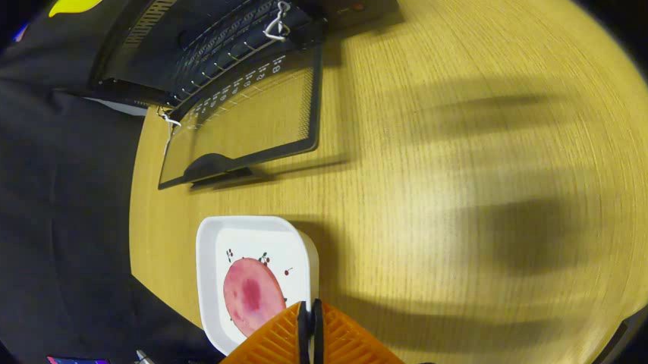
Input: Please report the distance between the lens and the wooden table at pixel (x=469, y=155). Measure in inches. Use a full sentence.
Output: From the viewpoint of this photo, the wooden table at pixel (x=469, y=155) is 5.1 in away.
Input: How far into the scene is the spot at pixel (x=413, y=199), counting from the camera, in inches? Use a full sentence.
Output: In camera coordinates, the spot at pixel (x=413, y=199) has a depth of 5.7 in.
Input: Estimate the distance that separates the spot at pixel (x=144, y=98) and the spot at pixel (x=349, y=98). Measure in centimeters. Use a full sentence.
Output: The spot at pixel (x=349, y=98) lies at a distance from the spot at pixel (x=144, y=98) of about 26.7 cm.
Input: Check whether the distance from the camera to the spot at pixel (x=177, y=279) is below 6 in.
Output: Nope.
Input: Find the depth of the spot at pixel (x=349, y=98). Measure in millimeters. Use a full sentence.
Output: From the viewpoint of this photo, the spot at pixel (x=349, y=98) is 177 mm away.
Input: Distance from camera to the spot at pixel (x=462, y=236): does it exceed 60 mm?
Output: Yep.
